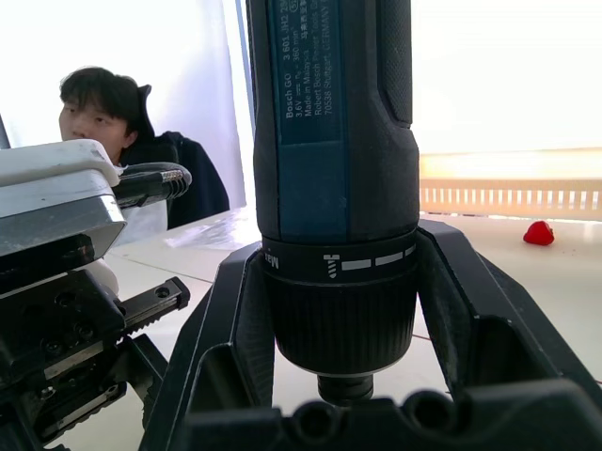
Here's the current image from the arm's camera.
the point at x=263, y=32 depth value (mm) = 71
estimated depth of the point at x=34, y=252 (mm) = 98
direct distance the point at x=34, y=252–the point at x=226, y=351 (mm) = 71
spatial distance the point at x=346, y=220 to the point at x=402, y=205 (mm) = 12
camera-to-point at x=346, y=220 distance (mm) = 73
